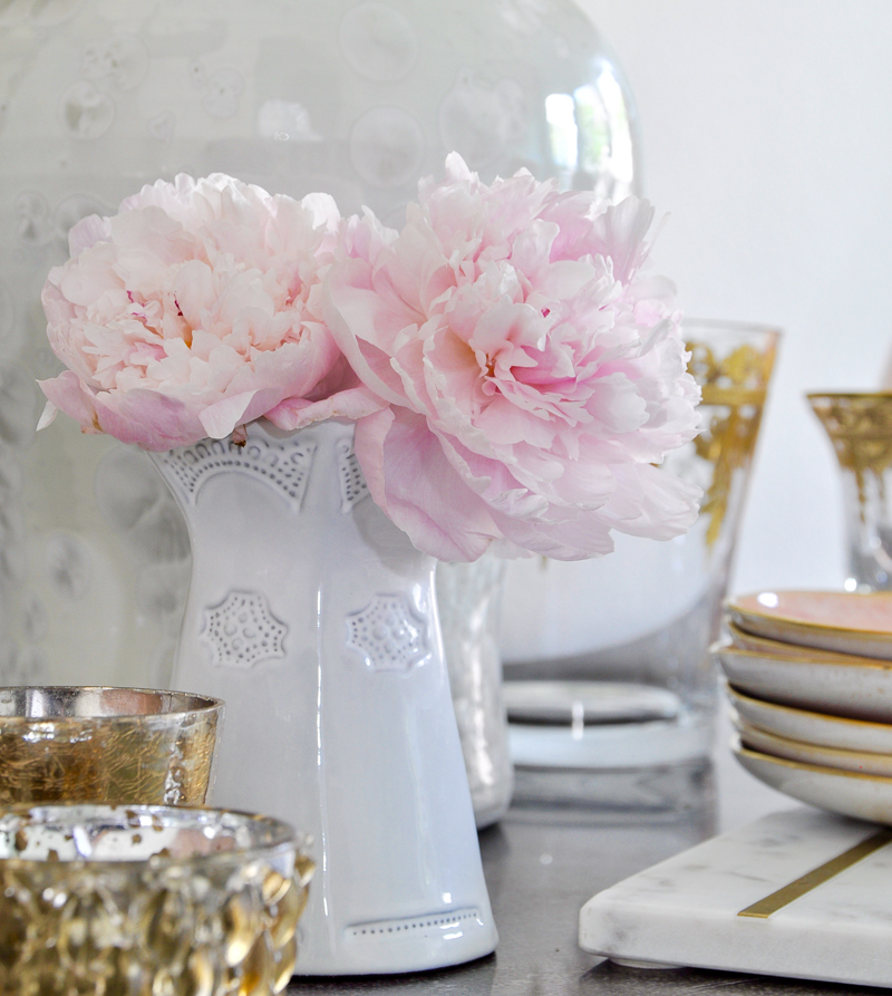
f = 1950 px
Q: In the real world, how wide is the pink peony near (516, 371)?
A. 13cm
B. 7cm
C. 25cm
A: A
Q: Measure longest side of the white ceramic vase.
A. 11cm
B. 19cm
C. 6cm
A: B
